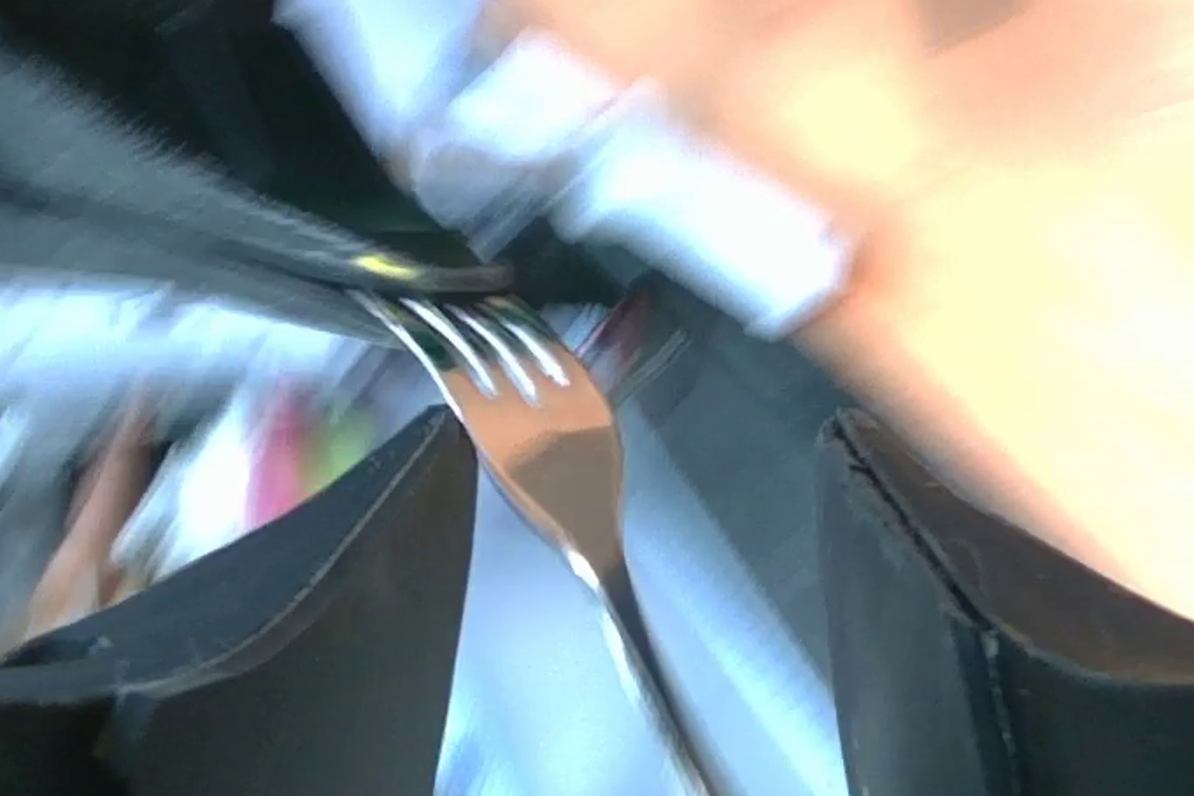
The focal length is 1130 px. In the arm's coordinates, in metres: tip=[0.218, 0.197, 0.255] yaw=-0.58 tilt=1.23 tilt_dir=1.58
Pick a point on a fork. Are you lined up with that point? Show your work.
Fork: pixel (523, 395)
Going straight down, the gripper lands at: (640, 422)
Gap right in the picture ≈ -0.008 m
Gap up in the picture ≈ 0.004 m
Picture right, in the arm's axes = (cos(yaw), sin(yaw)) = (cos(-0.58), sin(-0.58)) = (0.836, -0.548)
Picture up, in the arm's axes = (-sin(yaw), cos(yaw)) = (0.548, 0.836)
Move = gap right × picture right + gap up × picture up = -0.008 × (0.836, -0.548) + 0.004 × (0.548, 0.836) = (-0.004, 0.008) m
Target = tip + move = (0.218, 0.197) + (-0.004, 0.008) = (0.214, 0.205) m
Length of the move = √((-0.004)² + 0.008²) = 0.009 m
Lined up (within 0.02 m)? 0.009 < 0.02, so yes
